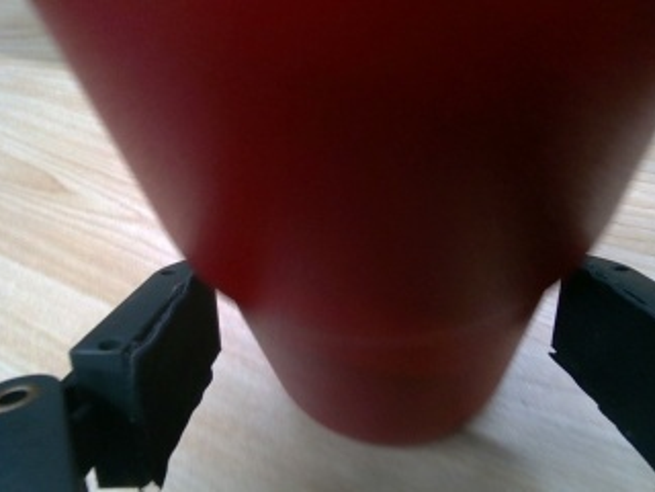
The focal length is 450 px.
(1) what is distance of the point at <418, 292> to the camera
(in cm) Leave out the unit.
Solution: 6.5
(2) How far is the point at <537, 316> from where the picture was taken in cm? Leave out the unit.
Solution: 14.0
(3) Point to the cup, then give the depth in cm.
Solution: <375, 206>, 5.4 cm
